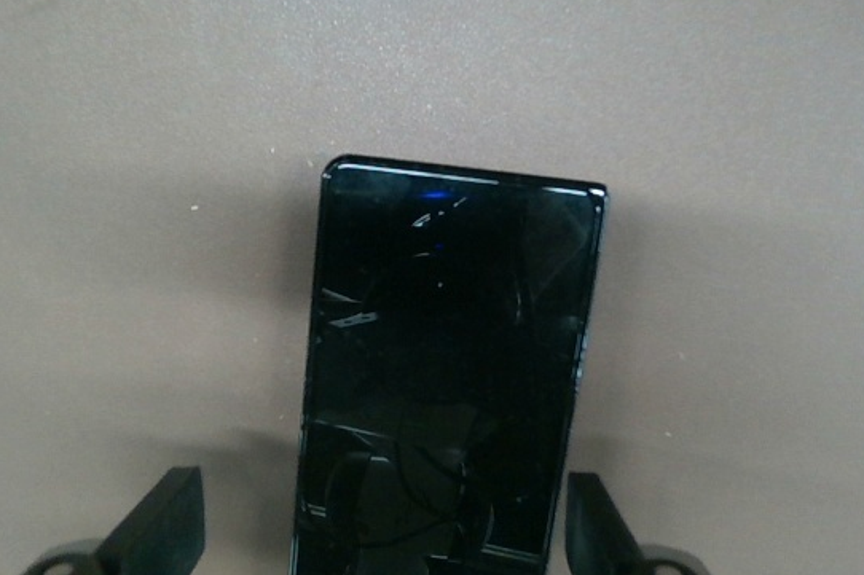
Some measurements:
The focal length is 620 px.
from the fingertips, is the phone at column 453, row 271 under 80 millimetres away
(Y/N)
Y
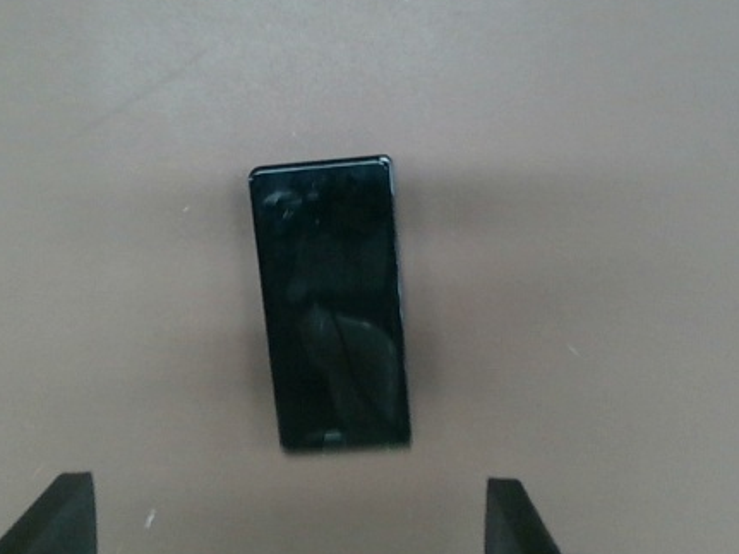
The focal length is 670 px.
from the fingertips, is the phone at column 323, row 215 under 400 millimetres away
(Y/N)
Y
